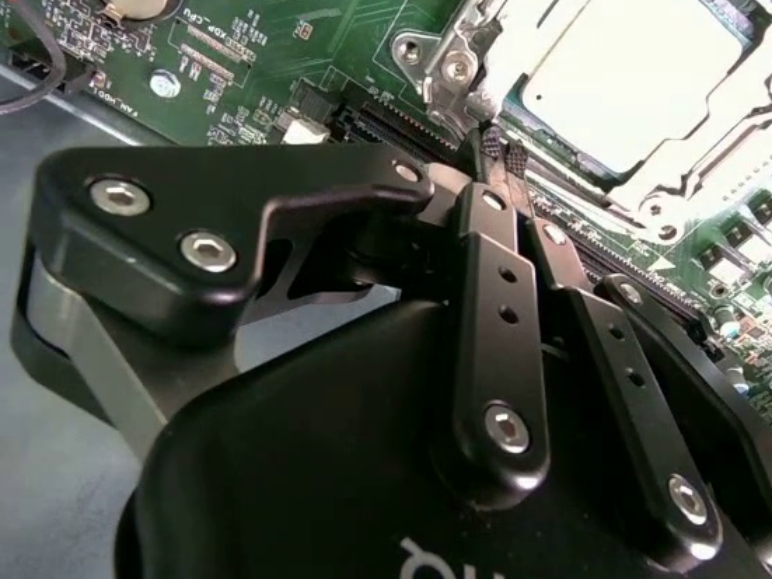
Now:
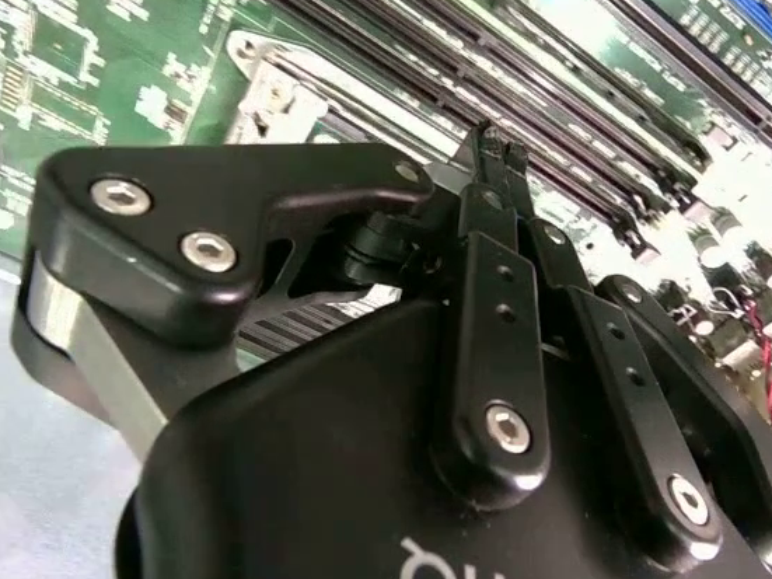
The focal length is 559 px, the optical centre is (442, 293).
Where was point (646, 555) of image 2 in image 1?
on the gripper
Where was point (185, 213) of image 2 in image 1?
on the gripper
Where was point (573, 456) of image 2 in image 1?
on the gripper
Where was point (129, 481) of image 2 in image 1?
hidden
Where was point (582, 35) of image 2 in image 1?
out of view
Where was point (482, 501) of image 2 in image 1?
on the gripper
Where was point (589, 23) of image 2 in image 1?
out of view
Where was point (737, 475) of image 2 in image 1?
on the gripper
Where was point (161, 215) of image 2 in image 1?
on the gripper
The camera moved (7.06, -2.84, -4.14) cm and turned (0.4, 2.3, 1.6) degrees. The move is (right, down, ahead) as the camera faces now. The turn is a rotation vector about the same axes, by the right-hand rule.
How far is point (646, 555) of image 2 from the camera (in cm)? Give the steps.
Same point in image 1: it moves with the camera, so can't triangulate
Estimated depth ≈ 7.4 cm
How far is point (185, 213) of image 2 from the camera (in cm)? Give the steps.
Same point in image 1: it moves with the camera, so can't triangulate
Estimated depth ≈ 7.9 cm
